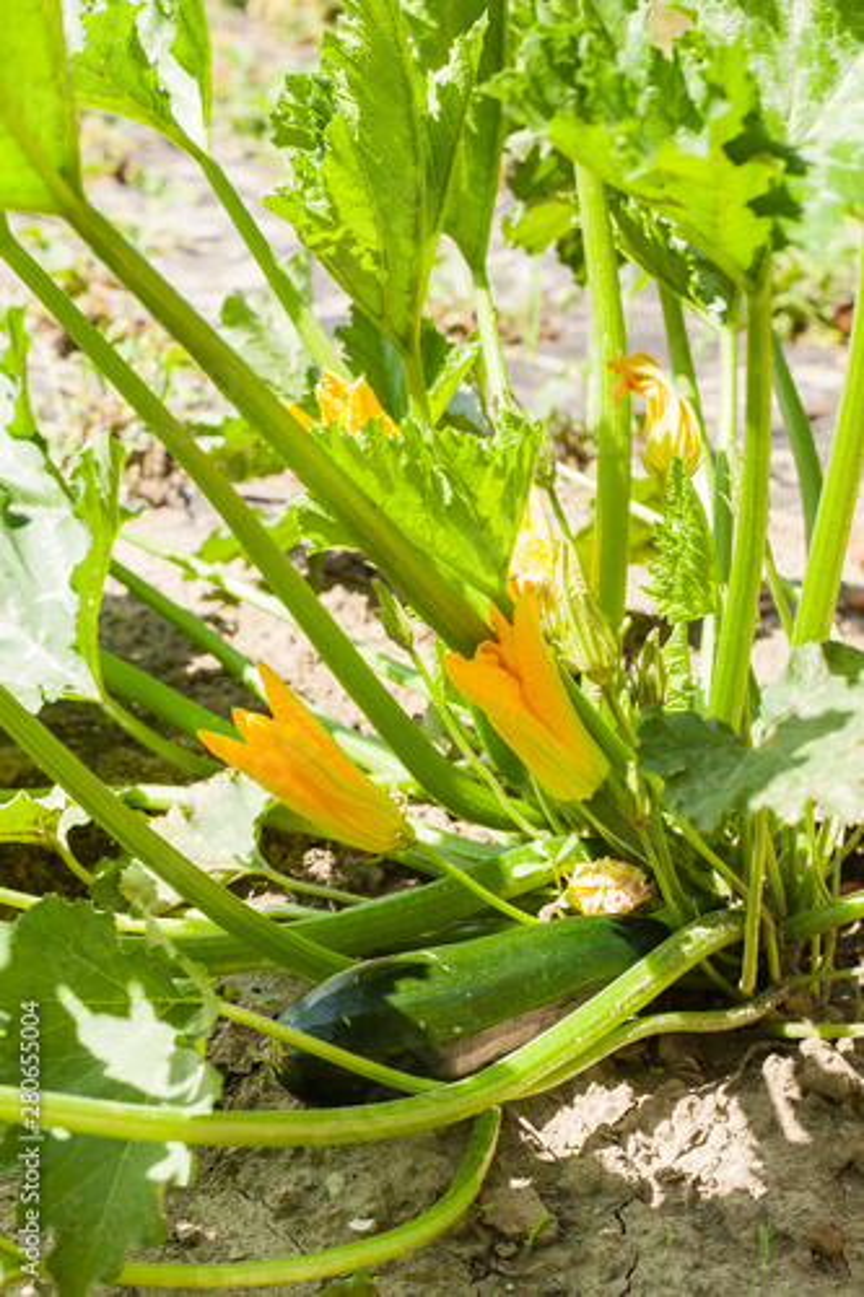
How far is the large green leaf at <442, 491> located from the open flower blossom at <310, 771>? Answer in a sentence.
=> The 3D distance between the large green leaf at <442, 491> and the open flower blossom at <310, 771> comes to 0.139 meters.
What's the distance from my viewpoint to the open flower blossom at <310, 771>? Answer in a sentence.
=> The depth of the open flower blossom at <310, 771> is 0.896 meters.
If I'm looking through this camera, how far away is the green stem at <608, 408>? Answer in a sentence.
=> The range from the camera to the green stem at <608, 408> is 1.017 meters.
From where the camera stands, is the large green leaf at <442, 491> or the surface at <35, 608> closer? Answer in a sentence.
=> Between the large green leaf at <442, 491> and the surface at <35, 608>, the one closer to the camera is the large green leaf at <442, 491>.
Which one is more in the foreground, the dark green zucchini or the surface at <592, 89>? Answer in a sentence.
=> Looking at the dark green zucchini and the surface at <592, 89>, what sits nearer the lens is the surface at <592, 89>.
